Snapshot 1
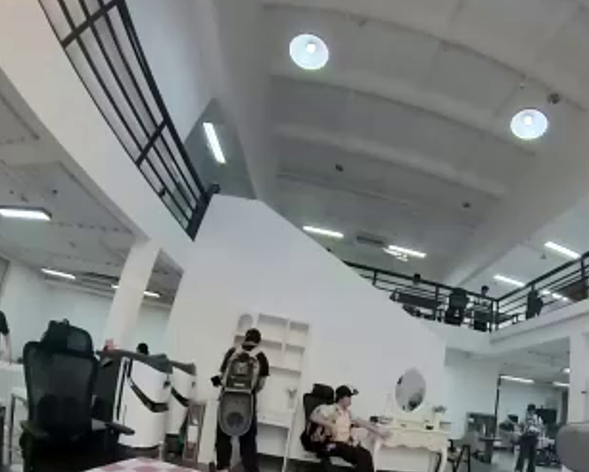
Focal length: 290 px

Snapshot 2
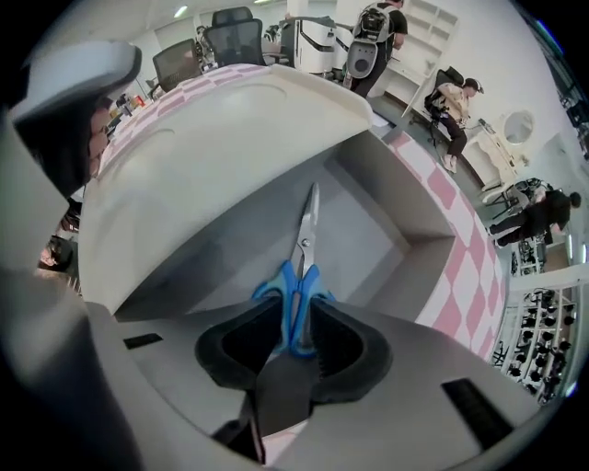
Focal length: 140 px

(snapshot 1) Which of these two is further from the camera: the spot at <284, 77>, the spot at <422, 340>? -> The spot at <284, 77> is more distant.
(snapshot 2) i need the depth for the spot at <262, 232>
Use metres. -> Somewhere near 0.12 metres.
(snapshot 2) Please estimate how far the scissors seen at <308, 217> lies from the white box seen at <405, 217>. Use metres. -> It comes to 0.10 metres.
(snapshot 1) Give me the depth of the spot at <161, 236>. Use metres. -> 3.85 metres, roughly.
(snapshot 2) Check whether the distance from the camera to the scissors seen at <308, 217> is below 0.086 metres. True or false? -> False
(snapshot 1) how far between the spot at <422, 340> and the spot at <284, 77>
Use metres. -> Approximately 5.33 metres.
